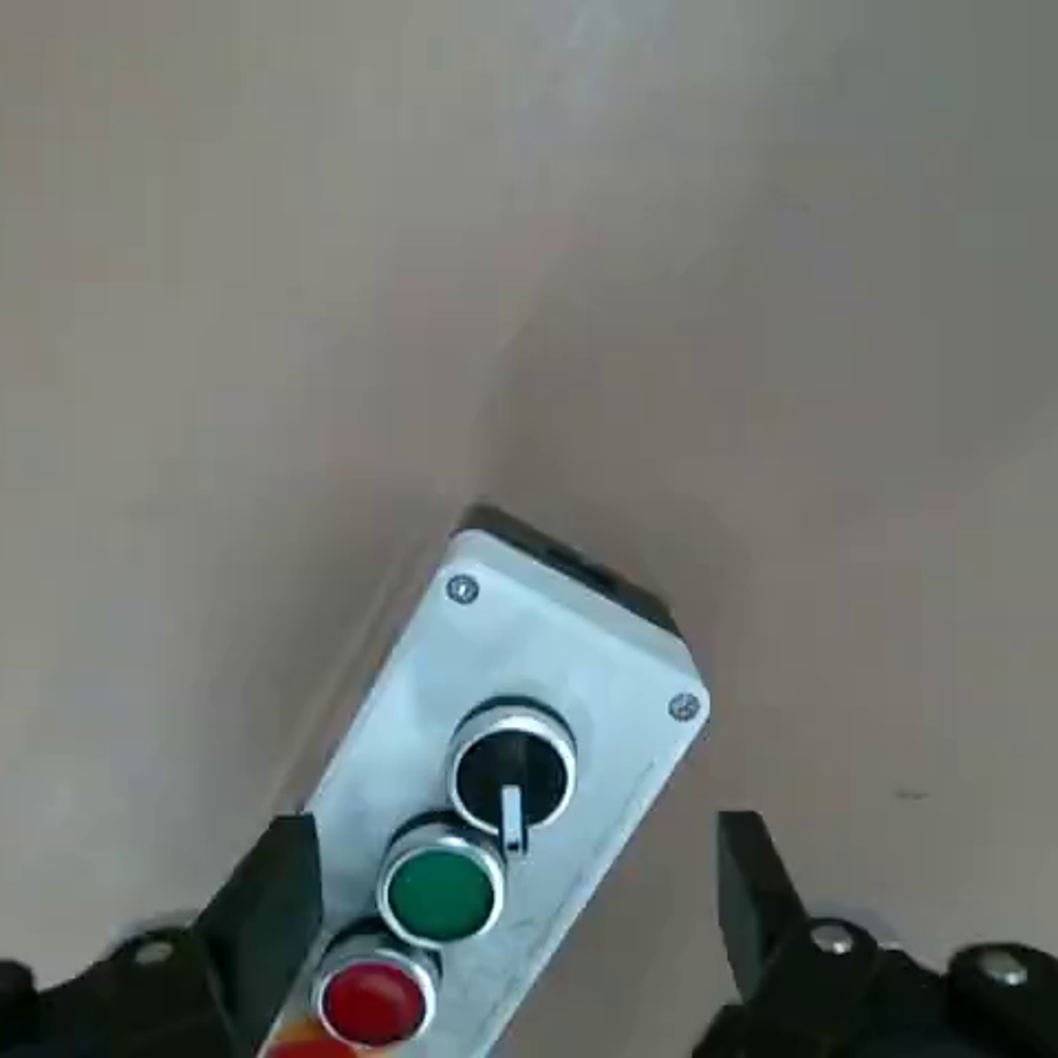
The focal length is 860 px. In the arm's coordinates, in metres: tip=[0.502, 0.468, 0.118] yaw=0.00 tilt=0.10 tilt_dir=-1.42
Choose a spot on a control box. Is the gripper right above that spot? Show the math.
Control box: at (536, 704)
Where the gripper would land: (530, 754)
Gap right in the picture ~ 0.001 m
Gap up in the picture ~ 0.008 m
Picture right, in the arm's axes = (cos(yaw), sin(yaw)) = (cos(0.00), sin(0.00)) = (1.000, 0.000)
Picture up, in the arm's axes = (-sin(yaw), cos(yaw)) = (0.000, 1.000)
Move = gap right * picture right + gap up * picture up = 0.001 * (1.000, 0.000) + 0.008 * (0.000, 1.000) = (0.001, 0.008) m
Goal = tip + move = (0.502, 0.468) + (0.001, 0.008) = (0.503, 0.476) m
Length of the move = sqrt(0.001**2 + 0.008**2) = 0.008 m
Lined up (within 0.02 m)? 0.008 < 0.02, so yes
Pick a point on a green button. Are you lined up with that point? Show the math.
Green button: at (439, 887)
Where the gripper would land: (530, 754)
Gap right in the picture ~ -0.021 m
Gap up in the picture ~ -0.031 m
Picture right, in the arm's axes = (cos(yaw), sin(yaw)) = (cos(0.00), sin(0.00)) = (1.000, 0.000)
Picture up, in the arm's axes = (-sin(yaw), cos(yaw)) = (0.000, 1.000)
Move = gap right * picture right + gap up * picture up = -0.021 * (1.000, 0.000) + (-0.031) * (0.000, 1.000) = (-0.021, -0.031) m
Goal = tip + move = (0.502, 0.468) + (-0.021, -0.031) = (0.481, 0.437) m
Length of the move = sqrt((-0.021)**2 + (-0.031)**2) = 0.037 m
Lined up (within 0.02 m)? 0.037 >= 0.02, so no
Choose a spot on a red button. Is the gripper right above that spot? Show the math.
Red button: at (375, 1003)
Where the gripper would land: (530, 754)
Gap right in the picture ~ -0.037 m
Gap up in the picture ~ -0.061 m
Picture right, in the arm's axes = (cos(yaw), sin(yaw)) = (cos(0.00), sin(0.00)) = (1.000, 0.000)
Picture up, in the arm's axes = (-sin(yaw), cos(yaw)) = (0.000, 1.000)
Move = gap right * picture right + gap up * picture up = -0.037 * (1.000, 0.000) + (-0.061) * (0.000, 1.000) = (-0.037, -0.061) m
Goal = tip + move = (0.502, 0.468) + (-0.037, -0.061) = (0.465, 0.407) m
Length of the move = sqrt((-0.037)**2 + (-0.061)**2) = 0.071 m
Lined up (within 0.02 m)? 0.071 >= 0.02, so no
